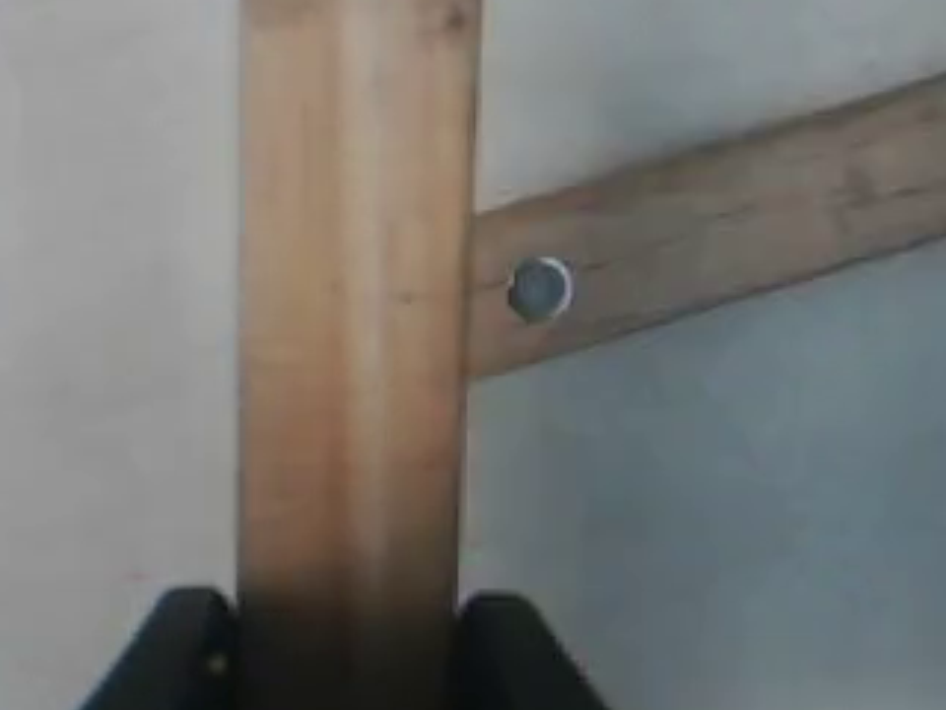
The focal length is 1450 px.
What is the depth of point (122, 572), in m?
0.183
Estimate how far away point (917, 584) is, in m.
0.195
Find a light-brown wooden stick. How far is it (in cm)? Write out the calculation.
Pixel: (356, 63)
Endpoints: (240, 529), (456, 531)
Size in the image = √((456 - 240)² + (531 - 529)²) = 216 px
Actual size ≈ 1.5 cm
Depth = focal length × actual size / size in the image = 1450 × 1.5 / 216 = 10.1 cm
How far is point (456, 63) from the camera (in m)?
0.093
